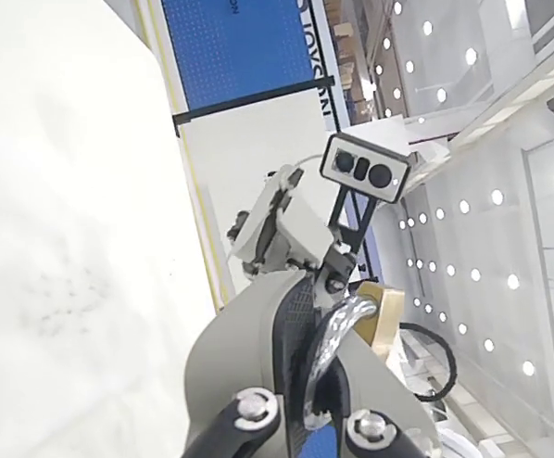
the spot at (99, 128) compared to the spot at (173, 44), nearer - the spot at (99, 128)
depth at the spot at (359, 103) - 25.4 feet
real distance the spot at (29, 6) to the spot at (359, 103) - 25.4 feet
